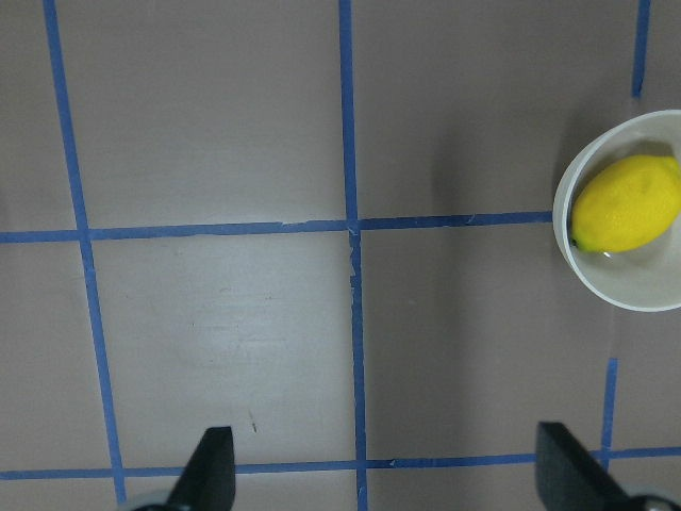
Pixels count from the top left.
<question>What's the camera's distance to the point at <118, 182>?</question>
<answer>Approximately 0.429 m</answer>
<question>Estimate depth: the point at <353, 368>.</question>
<answer>Approximately 0.466 m</answer>
<question>Does the point at <14, 120> sit beyond the 0.31 m mark from the camera? Answer yes or no.</question>
<answer>Yes</answer>
<question>the point at <374, 375> further than 0.8 m from cam
Answer yes or no.</question>
<answer>No</answer>
<question>What distance separates the point at <528, 284> from the camera?</question>
<answer>Approximately 0.451 m</answer>
<question>At what distance from the camera does the point at <408, 164> appear?</question>
<answer>Approximately 0.427 m</answer>
<question>Distance, the point at <14, 120> to the point at <118, 182>?</question>
<answer>Approximately 0.099 m</answer>
